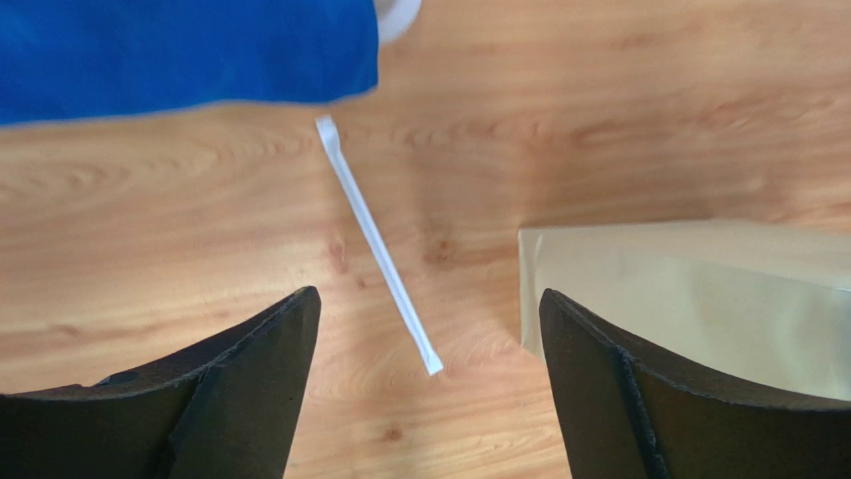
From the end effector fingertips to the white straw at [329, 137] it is 0.245 metres.
